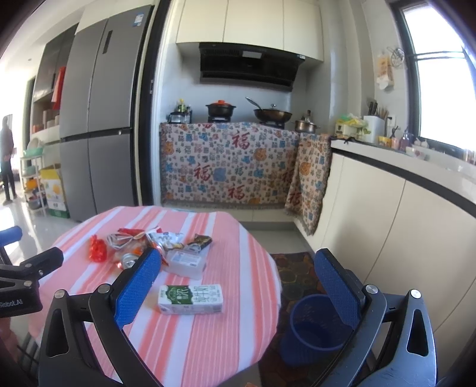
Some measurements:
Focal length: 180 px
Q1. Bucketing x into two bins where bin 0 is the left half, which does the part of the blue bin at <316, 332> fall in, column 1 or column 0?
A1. column 1

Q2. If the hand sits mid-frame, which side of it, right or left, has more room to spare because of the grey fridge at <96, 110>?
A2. right

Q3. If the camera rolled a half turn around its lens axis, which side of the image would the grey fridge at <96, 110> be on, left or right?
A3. right

